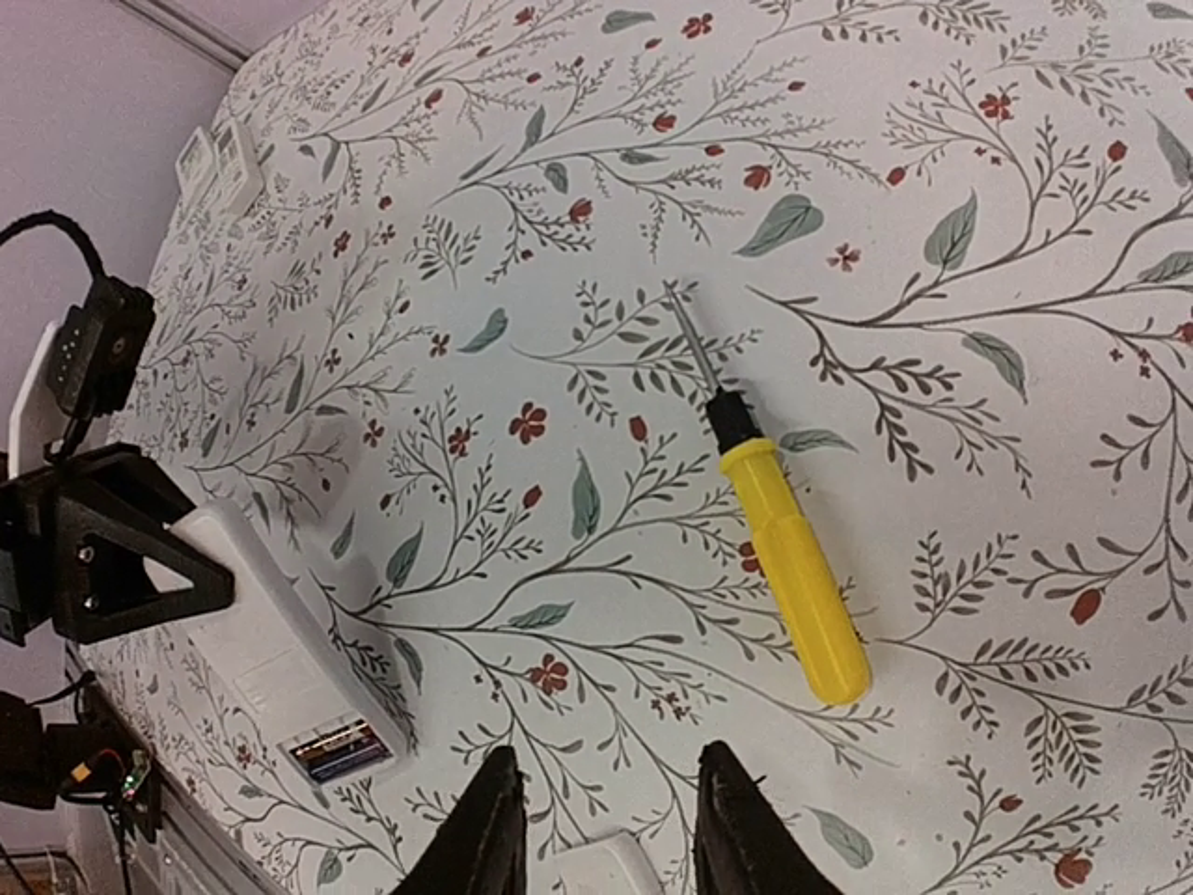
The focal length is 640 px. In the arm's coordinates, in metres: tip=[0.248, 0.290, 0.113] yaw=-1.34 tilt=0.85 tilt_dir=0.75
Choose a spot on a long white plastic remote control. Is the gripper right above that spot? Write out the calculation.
Long white plastic remote control: at (280, 644)
Going straight down, the gripper lands at: (775, 692)
Error right in the image: about -0.170 m
Error up in the image: about 0.014 m
Image right, in the arm's axes = (cos(yaw), sin(yaw)) = (cos(-1.34), sin(-1.34)) = (0.229, -0.973)
Image up, in the arm's axes = (-sin(yaw), cos(yaw)) = (0.973, 0.229)
Move = error right * image right + error up * image up = -0.170 * (0.229, -0.973) + 0.014 * (0.973, 0.229) = (-0.025, 0.169) m
Goal = tip + move = (0.248, 0.290) + (-0.025, 0.169) = (0.223, 0.459) m
Distance to move = sqrt((-0.025)^2 + 0.169^2) = 0.171 m
Lined up (within 0.02 m)? 0.171 >= 0.02, so no
